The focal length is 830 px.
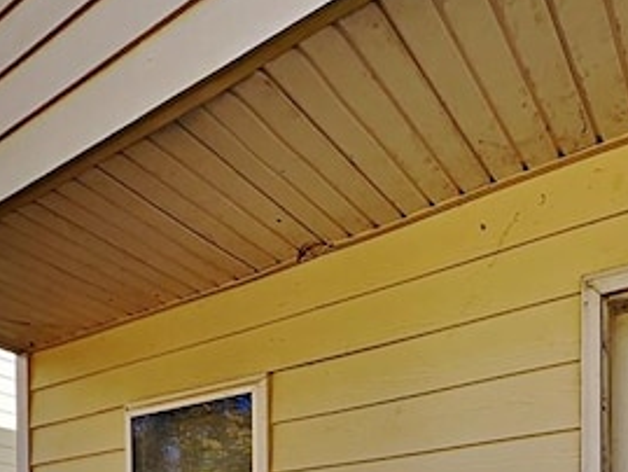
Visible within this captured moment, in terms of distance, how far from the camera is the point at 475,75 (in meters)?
1.68

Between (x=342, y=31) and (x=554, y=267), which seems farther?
(x=554, y=267)

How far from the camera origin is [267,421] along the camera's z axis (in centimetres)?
269

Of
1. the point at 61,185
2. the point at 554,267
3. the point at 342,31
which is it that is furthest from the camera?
the point at 61,185

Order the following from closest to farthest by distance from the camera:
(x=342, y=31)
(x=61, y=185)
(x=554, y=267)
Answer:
(x=342, y=31) → (x=554, y=267) → (x=61, y=185)

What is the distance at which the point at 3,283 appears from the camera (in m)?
3.12

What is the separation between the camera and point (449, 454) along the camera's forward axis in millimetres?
2126

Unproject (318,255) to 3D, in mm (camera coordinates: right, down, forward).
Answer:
(23, 66, 2610)

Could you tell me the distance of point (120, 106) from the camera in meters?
2.04

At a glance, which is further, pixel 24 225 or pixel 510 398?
pixel 24 225

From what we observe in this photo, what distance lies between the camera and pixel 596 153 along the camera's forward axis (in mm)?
1923

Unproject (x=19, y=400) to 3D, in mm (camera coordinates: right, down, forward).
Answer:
(-1283, 748, 3929)

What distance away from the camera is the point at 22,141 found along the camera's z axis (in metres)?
2.38

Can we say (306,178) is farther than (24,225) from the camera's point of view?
No

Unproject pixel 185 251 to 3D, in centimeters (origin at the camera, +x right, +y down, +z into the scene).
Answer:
(-38, 6, 270)

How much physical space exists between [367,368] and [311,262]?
411 millimetres

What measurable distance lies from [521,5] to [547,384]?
2.98ft

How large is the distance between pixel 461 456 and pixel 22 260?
162 cm

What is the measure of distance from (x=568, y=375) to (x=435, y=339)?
44cm

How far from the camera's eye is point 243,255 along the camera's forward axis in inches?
106

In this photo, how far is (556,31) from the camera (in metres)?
1.51

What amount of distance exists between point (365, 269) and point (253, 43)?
945mm

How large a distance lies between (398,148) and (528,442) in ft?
2.56
